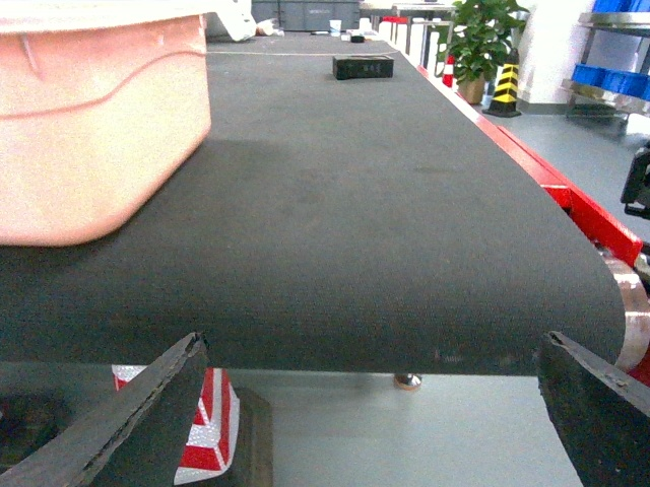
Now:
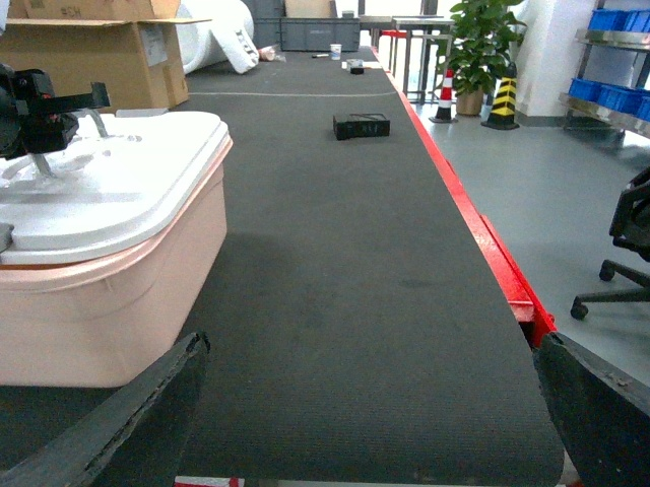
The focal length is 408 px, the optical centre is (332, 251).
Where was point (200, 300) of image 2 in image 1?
[175, 182]
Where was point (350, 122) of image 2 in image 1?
[351, 60]
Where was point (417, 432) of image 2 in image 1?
[440, 295]
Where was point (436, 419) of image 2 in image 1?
[463, 281]
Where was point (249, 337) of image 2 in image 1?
[230, 209]
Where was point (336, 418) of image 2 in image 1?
[336, 280]
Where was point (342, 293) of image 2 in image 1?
[343, 177]
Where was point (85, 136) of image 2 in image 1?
out of view
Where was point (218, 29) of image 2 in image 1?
out of view
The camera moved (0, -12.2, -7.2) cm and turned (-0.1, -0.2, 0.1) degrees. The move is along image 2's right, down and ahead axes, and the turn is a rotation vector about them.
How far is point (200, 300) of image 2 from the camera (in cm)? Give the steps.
Same point in image 1: (175, 182)
Lens distortion: small
Without the rotation = (175, 182) rotated by (0.1, 0.2, -0.1) degrees = (176, 182)
Disparity in y = 182 − 300 = -118 px
Pixels from centre = 182 − 251 = -69 px
Depth = (focal length × move down − pixels from centre × move ahead) ÷ disparity = (408 × (-12.2) − (-69) × (-7.2)) ÷ (-118) = (-4977.6 − 496.8) ÷ (-118) = -5474.4 ÷ (-118) = 46.4 cm
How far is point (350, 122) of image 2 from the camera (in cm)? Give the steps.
Same point in image 1: (351, 60)
Lens distortion: small
Without the rotation = (351, 60) rotated by (0.1, 0.2, -0.1) degrees = (352, 59)
Disparity in y = 59 − 122 = -63 px
Pixels from centre = 59 − 251 = -192 px
Depth = (focal length × move down − pixels from centre × move ahead) ÷ disparity = (408 × (-12.2) − (-192) × (-7.2)) ÷ (-63) = (-4977.6 − 1382.4) ÷ (-63) = -6360 ÷ (-63) = 101.0 cm
